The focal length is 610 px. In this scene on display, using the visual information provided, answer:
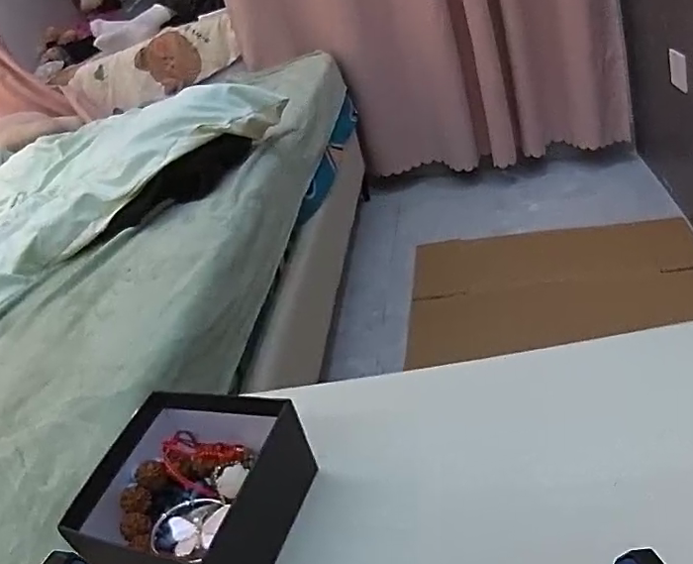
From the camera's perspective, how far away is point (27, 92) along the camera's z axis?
5.701ft

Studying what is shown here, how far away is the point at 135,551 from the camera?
0.256m

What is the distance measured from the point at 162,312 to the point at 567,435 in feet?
1.364

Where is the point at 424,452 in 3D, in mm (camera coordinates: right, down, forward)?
(46, 99, 344)

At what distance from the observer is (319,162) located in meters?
1.196

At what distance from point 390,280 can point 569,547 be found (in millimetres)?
1115

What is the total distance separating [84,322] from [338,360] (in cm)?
62.1

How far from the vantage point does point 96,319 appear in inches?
24.14

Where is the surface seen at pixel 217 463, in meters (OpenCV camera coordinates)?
(-0.074, 0.102, 0.331)

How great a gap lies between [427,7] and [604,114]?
0.565m

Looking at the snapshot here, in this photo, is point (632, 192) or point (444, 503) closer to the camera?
point (444, 503)

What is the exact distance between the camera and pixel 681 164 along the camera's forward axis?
49.81 inches

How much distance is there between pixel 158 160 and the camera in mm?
843

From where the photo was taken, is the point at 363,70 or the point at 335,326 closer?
the point at 335,326

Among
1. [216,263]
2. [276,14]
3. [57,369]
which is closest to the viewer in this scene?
[57,369]

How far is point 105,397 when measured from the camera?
1.575 feet

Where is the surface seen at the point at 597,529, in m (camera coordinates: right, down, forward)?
(0.125, 0.118, 0.265)

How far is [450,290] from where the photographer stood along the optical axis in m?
1.271

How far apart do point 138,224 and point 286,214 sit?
0.237m

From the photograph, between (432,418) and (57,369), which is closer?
(432,418)

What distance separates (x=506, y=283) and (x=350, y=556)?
1.019 m

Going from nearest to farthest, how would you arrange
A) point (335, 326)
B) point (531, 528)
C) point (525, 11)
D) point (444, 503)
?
point (531, 528) < point (444, 503) < point (335, 326) < point (525, 11)

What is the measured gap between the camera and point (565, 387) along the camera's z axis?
1.168ft
